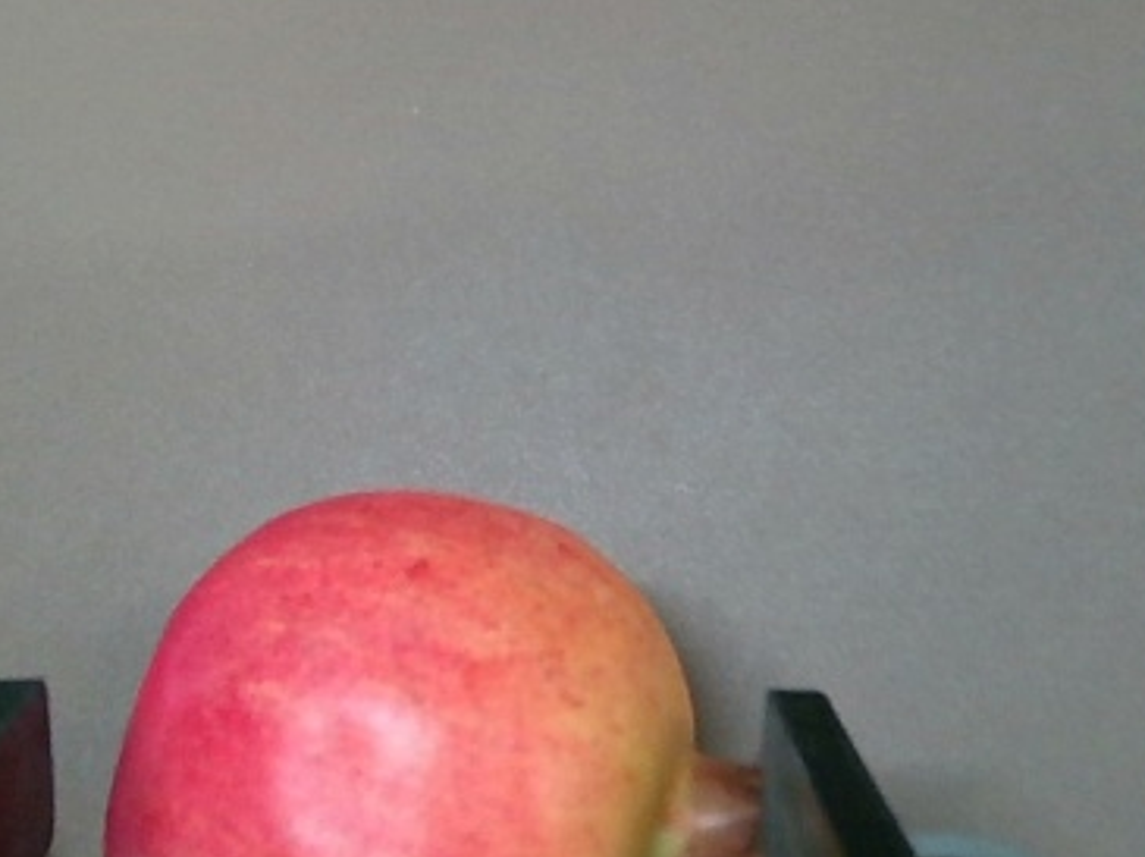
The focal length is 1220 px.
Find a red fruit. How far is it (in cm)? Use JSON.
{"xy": [409, 792], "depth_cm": 14.2}
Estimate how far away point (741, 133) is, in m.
0.234
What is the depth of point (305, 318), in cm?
24.2
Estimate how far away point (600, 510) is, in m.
0.215
